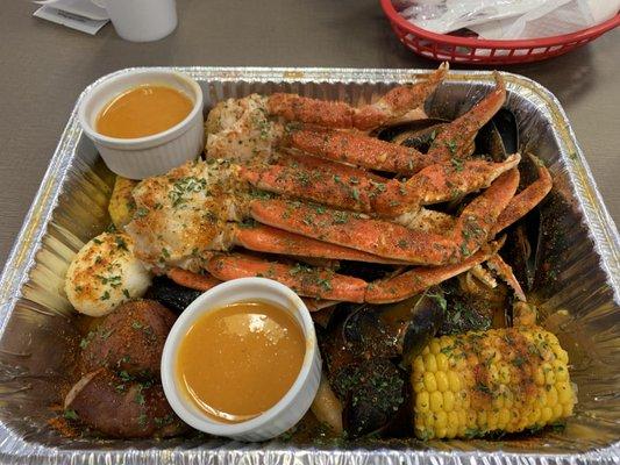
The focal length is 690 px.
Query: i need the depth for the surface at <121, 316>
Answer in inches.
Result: Approximately 14.8in.
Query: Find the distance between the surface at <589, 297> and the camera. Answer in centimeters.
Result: It's about 37.8cm away.
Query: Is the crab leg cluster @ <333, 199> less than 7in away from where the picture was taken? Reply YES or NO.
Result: NO
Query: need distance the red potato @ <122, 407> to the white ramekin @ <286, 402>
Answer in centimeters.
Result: Best guess: 8.9cm.
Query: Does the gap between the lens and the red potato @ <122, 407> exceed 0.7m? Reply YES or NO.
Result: NO
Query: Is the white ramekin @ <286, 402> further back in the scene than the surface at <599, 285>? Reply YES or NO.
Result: NO
